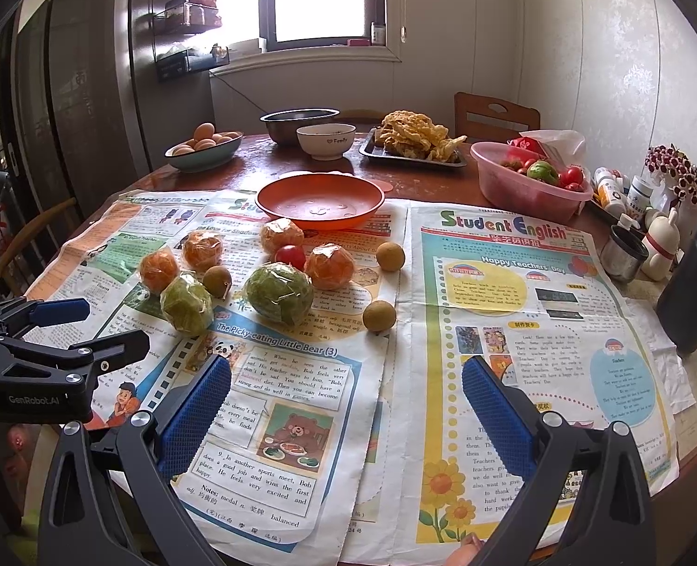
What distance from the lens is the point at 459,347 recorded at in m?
0.20

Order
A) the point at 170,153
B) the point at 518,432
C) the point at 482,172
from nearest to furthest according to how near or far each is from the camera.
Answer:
the point at 518,432
the point at 482,172
the point at 170,153

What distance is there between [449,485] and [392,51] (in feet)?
4.71

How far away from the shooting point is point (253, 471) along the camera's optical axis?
0.425 ft

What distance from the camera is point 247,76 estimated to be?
3.386 ft

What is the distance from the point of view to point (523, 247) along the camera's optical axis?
0.29 m

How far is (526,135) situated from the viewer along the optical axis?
1.333 ft

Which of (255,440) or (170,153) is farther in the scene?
(170,153)

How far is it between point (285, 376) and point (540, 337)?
0.20 metres

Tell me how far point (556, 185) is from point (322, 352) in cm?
36.3

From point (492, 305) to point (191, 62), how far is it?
1127 mm

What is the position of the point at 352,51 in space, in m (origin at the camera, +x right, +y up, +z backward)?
(0.020, 1.035, -0.975)

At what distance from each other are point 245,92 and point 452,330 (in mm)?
1413

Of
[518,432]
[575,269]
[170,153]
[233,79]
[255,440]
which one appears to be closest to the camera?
[518,432]

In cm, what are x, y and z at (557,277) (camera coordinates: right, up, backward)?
(23.0, 0.6, -25.3)

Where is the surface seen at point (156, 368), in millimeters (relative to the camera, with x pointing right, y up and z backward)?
(-147, -66, -176)

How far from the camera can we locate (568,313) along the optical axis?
0.21 meters

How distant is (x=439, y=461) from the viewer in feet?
0.45

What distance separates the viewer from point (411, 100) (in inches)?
44.15

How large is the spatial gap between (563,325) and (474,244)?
135mm

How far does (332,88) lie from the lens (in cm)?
110.0

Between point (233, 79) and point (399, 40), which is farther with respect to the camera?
point (233, 79)
